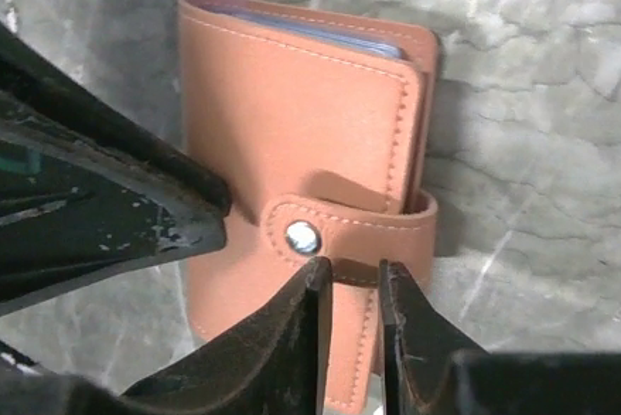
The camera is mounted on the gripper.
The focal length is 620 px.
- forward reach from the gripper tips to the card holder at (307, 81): 3.4 centimetres.
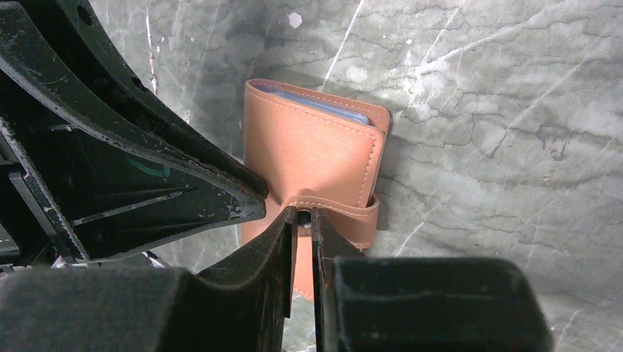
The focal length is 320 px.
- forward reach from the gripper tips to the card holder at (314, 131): 2.2 centimetres.
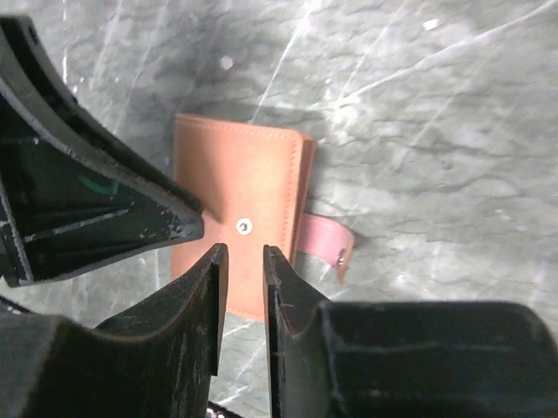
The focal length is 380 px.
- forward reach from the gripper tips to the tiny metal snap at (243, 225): 3.9 centimetres.
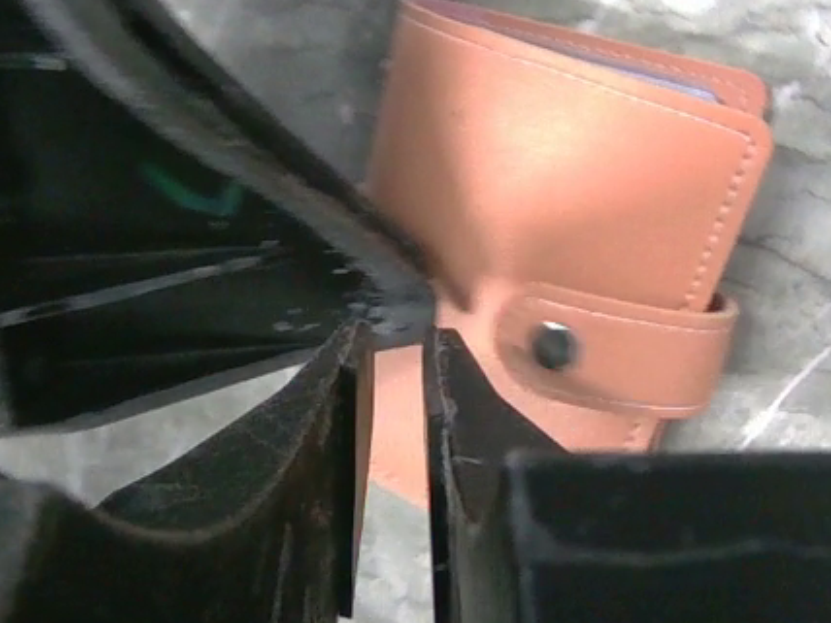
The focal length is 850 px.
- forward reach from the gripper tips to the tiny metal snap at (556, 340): 1.0 centimetres.
